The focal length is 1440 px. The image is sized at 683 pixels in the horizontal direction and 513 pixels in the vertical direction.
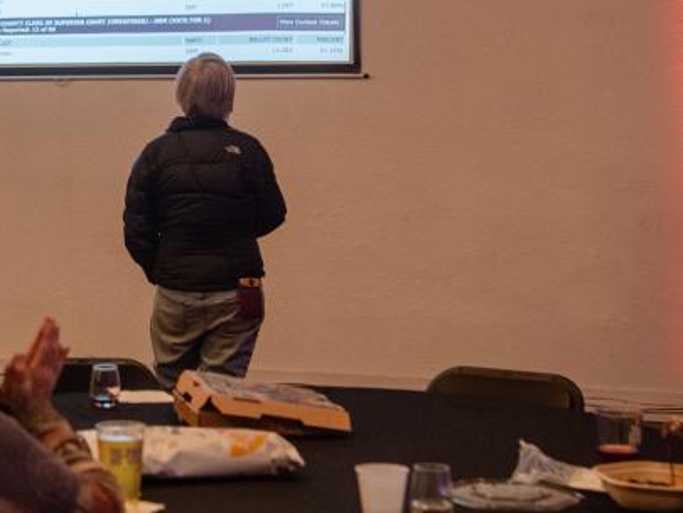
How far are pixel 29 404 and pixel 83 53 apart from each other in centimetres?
366

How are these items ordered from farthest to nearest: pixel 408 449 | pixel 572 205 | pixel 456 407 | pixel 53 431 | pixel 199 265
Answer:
pixel 572 205, pixel 199 265, pixel 456 407, pixel 408 449, pixel 53 431

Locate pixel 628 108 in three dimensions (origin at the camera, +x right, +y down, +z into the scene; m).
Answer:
(1.02, -0.53, 5.33)

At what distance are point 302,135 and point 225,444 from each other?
3.17 m

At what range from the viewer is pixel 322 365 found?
5.62m

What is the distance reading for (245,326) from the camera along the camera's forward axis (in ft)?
15.0

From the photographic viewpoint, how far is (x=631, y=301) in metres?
5.39

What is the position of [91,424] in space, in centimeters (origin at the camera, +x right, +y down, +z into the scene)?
(-50, 33, 285)

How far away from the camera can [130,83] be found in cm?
566

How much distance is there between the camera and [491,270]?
5.47 metres

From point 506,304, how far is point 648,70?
0.99 m

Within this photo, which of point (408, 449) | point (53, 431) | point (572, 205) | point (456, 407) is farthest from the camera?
point (572, 205)

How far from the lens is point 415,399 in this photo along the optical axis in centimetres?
333

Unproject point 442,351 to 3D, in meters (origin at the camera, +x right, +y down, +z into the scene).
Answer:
(0.37, 0.36, 5.52)

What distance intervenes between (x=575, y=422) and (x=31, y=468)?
1511 millimetres

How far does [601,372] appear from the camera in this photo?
17.8ft

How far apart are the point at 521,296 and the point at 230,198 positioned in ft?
4.67

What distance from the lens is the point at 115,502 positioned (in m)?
2.03

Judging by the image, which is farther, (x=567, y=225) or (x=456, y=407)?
(x=567, y=225)

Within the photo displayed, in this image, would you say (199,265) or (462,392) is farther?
(199,265)

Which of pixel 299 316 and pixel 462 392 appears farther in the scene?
pixel 299 316

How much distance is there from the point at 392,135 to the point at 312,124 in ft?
1.01

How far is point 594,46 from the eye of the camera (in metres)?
5.33
